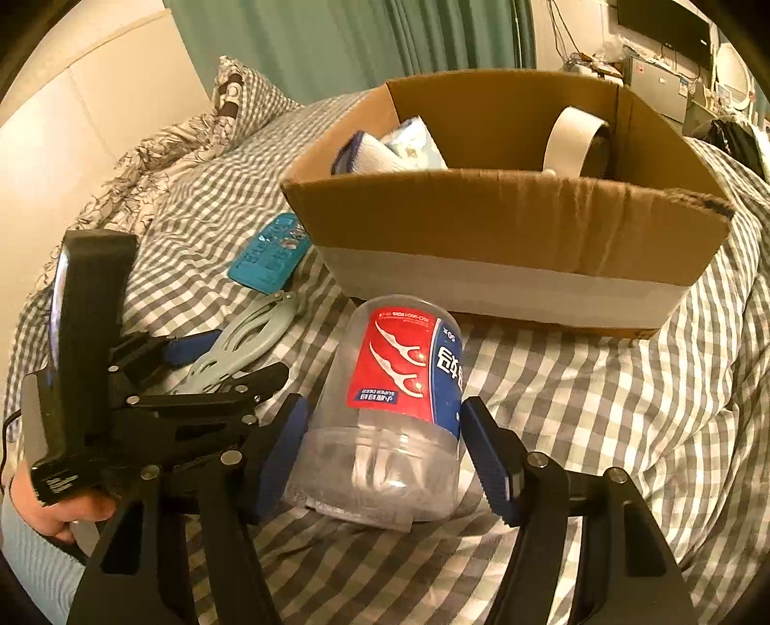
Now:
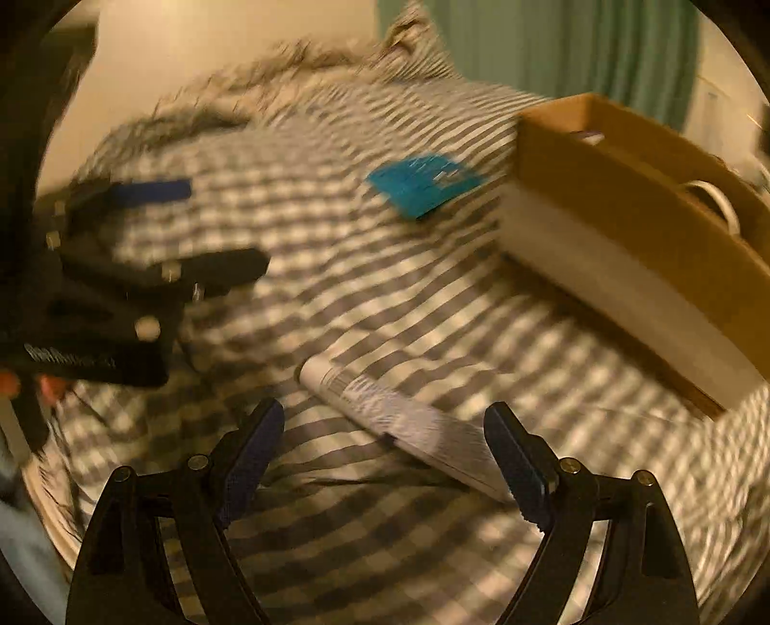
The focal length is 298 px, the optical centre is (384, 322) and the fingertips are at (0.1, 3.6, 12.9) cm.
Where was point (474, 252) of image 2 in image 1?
[331, 308]
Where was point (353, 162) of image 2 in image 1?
[214, 260]
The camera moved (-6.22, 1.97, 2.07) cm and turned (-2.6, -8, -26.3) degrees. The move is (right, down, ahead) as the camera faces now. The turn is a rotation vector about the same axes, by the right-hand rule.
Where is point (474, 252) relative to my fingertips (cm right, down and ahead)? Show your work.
In image 1: (331, 308)
Lens distortion: small
Corrected for the turn = (331, 308) rotated by (2.6, 8, 26.3) degrees = (386, 283)
Parallax in x = 386 - 474 = -88 px
Pixels from centre = 386 - 384 = 2 px
Depth = (focal length · move right - pixels from centre · move ahead) / parallax = (298 · (-6.22) - 2 · 2.07) / (-88) = (-1853.56 - 4.14) / (-88) = -1857.7 / (-88) = 21.1 cm
Right of the camera ≈ 6.6 cm
Down from the camera ≈ -5.2 cm
Offset = (right, down, depth) - fingertips = (6.6, -5.2, 21.1) - (0.1, 3.6, 12.9) = (6.5, -8.8, 8.2) cm
Is that point where the fingertips would close? no
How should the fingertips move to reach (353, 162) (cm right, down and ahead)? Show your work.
In image 1: (214, 260)
Lens distortion: too large to triangulate
Depth by eye ≈ 26.3 cm
Right of the camera ≈ -3.1 cm
Down from the camera ≈ -15.8 cm
Offset = (right, down, depth) - fingertips = (-3.1, -15.8, 26.3) - (0.1, 3.6, 12.9) = (-3.2, -19.4, 13.4) cm
Is that point where the fingertips would close? no
